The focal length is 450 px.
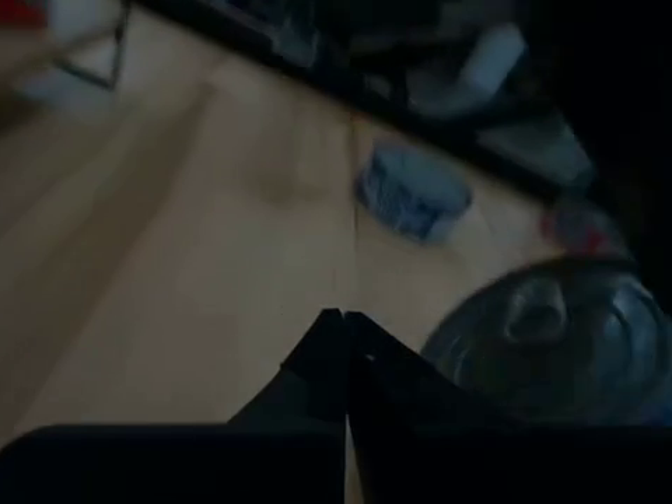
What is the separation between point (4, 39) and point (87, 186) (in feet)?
0.234

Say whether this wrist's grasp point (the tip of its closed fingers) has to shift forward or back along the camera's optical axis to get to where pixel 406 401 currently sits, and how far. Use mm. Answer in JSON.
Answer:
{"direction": "back", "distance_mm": 45}

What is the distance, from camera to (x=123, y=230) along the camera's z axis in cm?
20.2

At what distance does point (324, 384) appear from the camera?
0.069 metres

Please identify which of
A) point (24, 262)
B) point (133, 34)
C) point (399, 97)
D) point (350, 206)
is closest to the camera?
point (24, 262)

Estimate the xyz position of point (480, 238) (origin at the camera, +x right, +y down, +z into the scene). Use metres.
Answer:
(0.123, -0.011, 0.395)

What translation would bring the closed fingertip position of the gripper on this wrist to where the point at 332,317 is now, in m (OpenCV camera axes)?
(-0.004, -0.006, -0.009)

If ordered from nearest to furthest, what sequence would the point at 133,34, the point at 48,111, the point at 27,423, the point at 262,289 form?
the point at 27,423
the point at 262,289
the point at 48,111
the point at 133,34

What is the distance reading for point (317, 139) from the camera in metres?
0.398

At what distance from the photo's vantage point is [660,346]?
0.126m

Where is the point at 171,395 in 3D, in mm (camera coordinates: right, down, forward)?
(-57, 49, 152)

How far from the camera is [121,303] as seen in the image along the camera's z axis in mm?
171

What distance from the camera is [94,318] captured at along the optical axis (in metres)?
0.160

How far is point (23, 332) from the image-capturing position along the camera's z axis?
0.144m

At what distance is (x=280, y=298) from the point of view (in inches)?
8.52

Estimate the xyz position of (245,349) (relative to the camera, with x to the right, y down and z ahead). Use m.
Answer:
(-0.037, 0.040, 0.183)

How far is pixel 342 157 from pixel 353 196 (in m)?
0.064

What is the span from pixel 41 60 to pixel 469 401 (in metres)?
0.237

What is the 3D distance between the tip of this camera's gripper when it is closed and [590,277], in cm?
7.9

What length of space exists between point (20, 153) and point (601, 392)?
0.254 meters

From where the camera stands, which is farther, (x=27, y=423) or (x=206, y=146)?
(x=206, y=146)

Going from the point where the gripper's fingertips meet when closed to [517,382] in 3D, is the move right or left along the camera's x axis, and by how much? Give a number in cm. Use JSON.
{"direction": "right", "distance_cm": 4.9}

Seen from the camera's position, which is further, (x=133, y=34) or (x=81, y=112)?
(x=133, y=34)

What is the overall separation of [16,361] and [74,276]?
0.043 metres

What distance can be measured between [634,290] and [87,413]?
167mm

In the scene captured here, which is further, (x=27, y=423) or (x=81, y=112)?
(x=81, y=112)

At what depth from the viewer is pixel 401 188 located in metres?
0.315
